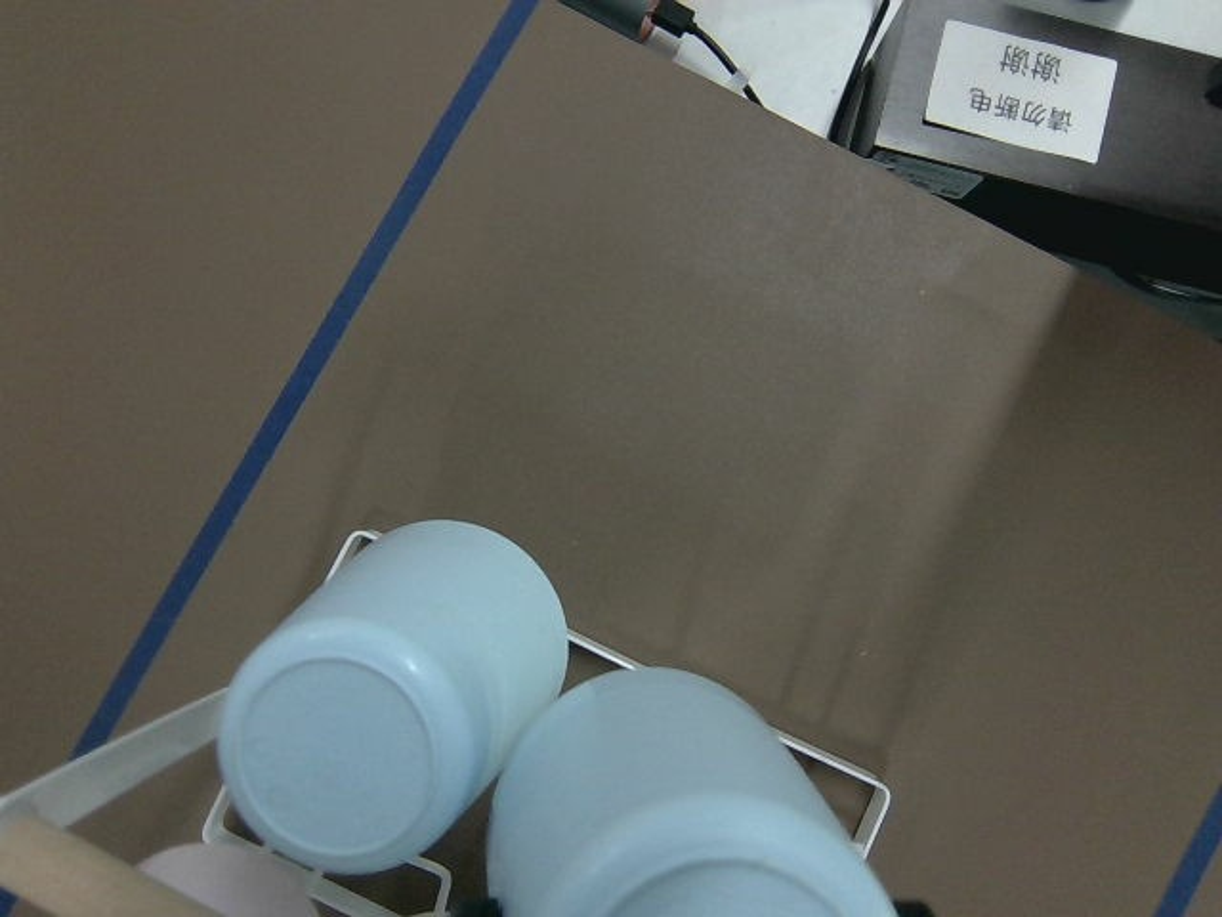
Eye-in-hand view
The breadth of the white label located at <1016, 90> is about 4.9cm.
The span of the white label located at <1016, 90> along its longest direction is 7.9cm.
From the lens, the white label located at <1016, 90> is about 39.7cm away.
